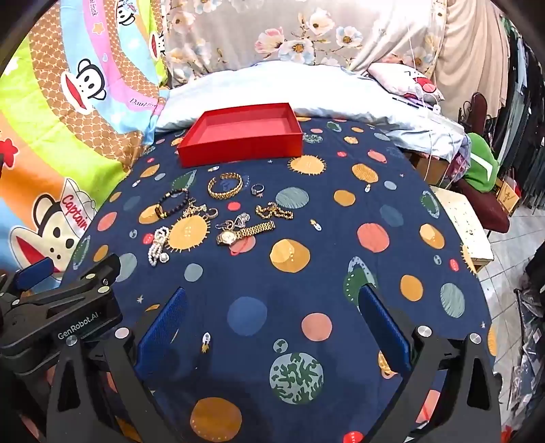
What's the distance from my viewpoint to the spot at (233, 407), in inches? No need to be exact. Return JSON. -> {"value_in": 5}
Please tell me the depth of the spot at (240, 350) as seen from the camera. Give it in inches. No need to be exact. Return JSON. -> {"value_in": 7}
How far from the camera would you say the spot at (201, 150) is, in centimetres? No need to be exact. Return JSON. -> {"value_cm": 36}
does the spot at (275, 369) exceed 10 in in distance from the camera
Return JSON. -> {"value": false}
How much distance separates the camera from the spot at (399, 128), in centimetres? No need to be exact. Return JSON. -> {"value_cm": 55}
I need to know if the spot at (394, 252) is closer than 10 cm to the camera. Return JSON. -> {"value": false}
